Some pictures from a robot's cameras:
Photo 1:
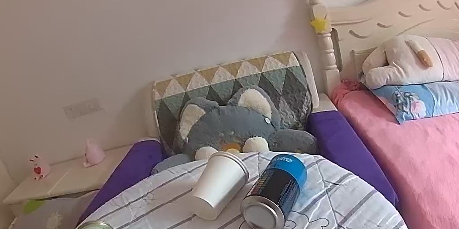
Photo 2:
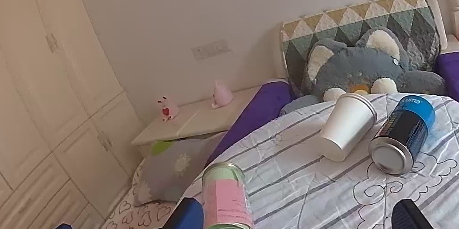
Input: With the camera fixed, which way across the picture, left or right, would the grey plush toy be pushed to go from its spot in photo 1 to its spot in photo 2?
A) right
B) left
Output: A) right
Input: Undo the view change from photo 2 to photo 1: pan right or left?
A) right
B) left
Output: B) left
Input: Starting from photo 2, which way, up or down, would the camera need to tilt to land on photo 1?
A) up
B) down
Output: A) up
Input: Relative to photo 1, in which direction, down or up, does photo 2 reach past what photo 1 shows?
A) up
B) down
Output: B) down
